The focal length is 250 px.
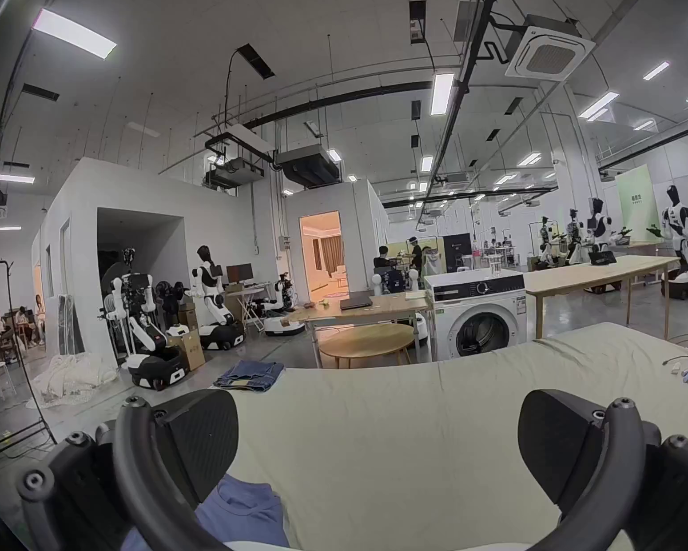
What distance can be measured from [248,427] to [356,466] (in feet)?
1.283

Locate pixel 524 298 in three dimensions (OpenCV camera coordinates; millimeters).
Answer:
(1011, 137, 1180)

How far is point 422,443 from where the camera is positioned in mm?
528

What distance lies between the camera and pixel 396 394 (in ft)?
2.635

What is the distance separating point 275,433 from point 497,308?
1261 millimetres

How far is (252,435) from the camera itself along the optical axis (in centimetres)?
64.4

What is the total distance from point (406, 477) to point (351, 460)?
0.145 m

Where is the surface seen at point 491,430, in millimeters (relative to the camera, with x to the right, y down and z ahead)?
(365, 407, 495)

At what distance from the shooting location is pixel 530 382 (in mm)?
636

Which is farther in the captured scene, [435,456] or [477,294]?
[477,294]

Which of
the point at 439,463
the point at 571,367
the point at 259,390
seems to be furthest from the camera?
the point at 259,390

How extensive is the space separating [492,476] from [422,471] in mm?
156

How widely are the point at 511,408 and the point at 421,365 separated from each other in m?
0.476

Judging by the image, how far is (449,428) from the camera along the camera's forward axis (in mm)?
560

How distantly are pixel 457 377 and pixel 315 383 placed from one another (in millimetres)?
563

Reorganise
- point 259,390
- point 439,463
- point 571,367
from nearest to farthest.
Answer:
point 439,463 → point 571,367 → point 259,390

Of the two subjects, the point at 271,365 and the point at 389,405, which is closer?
the point at 389,405

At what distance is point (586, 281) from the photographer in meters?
1.042

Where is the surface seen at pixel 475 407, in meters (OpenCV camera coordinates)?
(0.379, 0.399, 0.619)

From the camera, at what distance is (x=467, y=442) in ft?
1.590

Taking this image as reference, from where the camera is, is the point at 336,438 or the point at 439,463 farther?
the point at 336,438

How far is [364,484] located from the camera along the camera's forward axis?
1.404ft

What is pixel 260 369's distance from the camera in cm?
112.1
